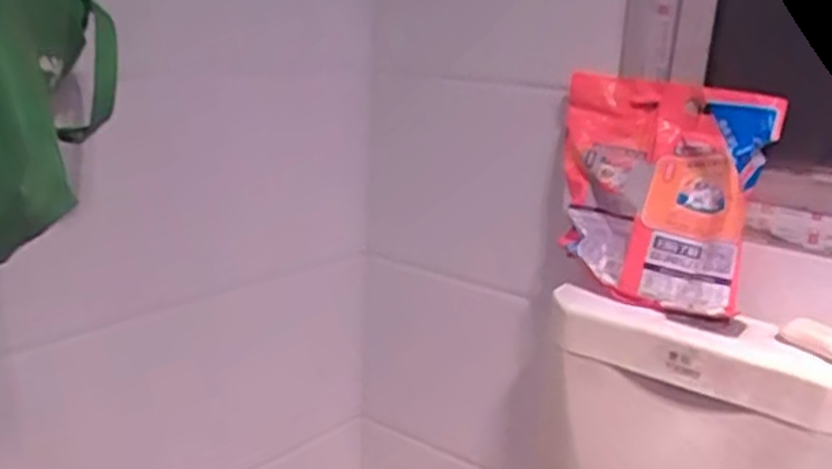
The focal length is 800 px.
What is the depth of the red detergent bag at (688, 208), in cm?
98.0
